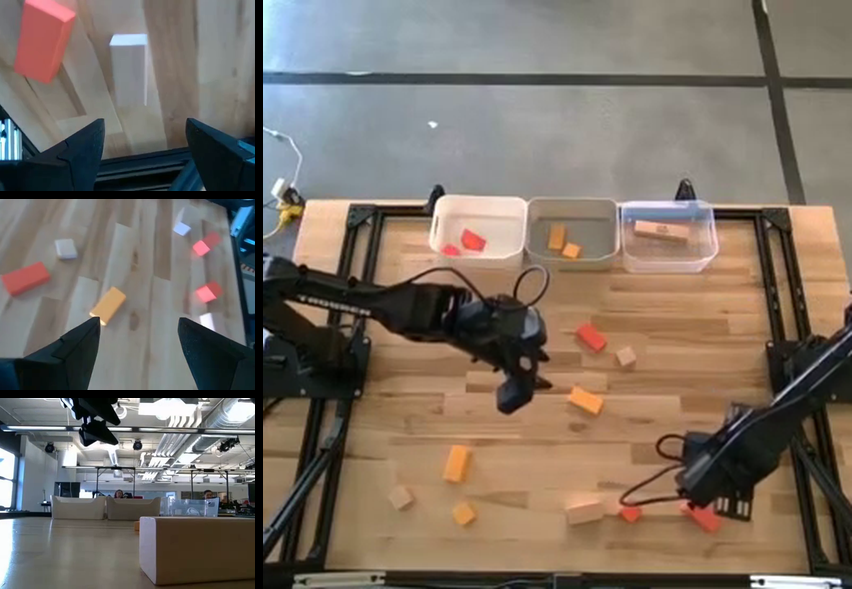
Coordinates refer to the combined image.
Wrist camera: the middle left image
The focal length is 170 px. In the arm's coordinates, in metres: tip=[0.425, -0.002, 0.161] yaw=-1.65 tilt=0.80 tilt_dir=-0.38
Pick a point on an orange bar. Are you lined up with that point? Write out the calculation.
Orange bar: pixel (108, 304)
Where the gripper would land if lowered straight down: (100, 351)
Error right in the picture ≈ 0.006 m
Error up in the picture ≈ 0.072 m
Picture right, in the arm's axes = (cos(yaw), sin(yaw)) = (cos(-1.65), sin(-1.65)) = (-0.079, -0.997)
Picture up, in the arm's axes = (-sin(yaw), cos(yaw)) = (0.997, -0.079)
Move = error right × picture right + error up × picture up = 0.006 × (-0.079, -0.997) + 0.072 × (0.997, -0.079) = (0.071, -0.012) m
New position = tip + move = (0.425, -0.002) + (0.071, -0.012) = (0.496, -0.014) m
Distance to move = √(0.071² + (-0.012)²) = 0.072 m
Lined up (within 0.02 m)? 0.072 ≥ 0.02, so no
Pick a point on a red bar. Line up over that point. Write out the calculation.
Red bar: pixel (25, 278)
Where the gripper would land if lowered straight down: (100, 351)
Error right in the picture ≈ -0.119 m
Error up in the picture ≈ 0.096 m
Picture right, in the arm's axes = (cos(yaw), sin(yaw)) = (cos(-1.65), sin(-1.65)) = (-0.079, -0.997)
Picture up, in the arm's axes = (-sin(yaw), cos(yaw)) = (0.997, -0.079)
Move = error right × picture right + error up × picture up = -0.119 × (-0.079, -0.997) + 0.096 × (0.997, -0.079) = (0.105, 0.111) m
New position = tip + move = (0.425, -0.002) + (0.105, 0.111) = (0.530, 0.109) m
Distance to move = √(0.105² + 0.111²) = 0.153 m
Lined up to begin with (within 0.02 m)? 0.153 ≥ 0.02, so no
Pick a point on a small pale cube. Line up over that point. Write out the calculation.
Small pale cube: pixel (66, 249)
Where the gripper would land if lowered straight down: (100, 351)
Error right in the picture ≈ -0.071 m
Error up in the picture ≈ 0.160 m
Picture right, in the arm's axes = (cos(yaw), sin(yaw)) = (cos(-1.65), sin(-1.65)) = (-0.079, -0.997)
Picture up, in the arm's axes = (-sin(yaw), cos(yaw)) = (0.997, -0.079)
Move = error right × picture right + error up × picture up = -0.071 × (-0.079, -0.997) + 0.160 × (0.997, -0.079) = (0.165, 0.058) m
New position = tip + move = (0.425, -0.002) + (0.165, 0.058) = (0.590, 0.056) m
Distance to move = √(0.165² + 0.058²) = 0.175 m
Lined up to begin with (within 0.02 m)? 0.175 ≥ 0.02, so no
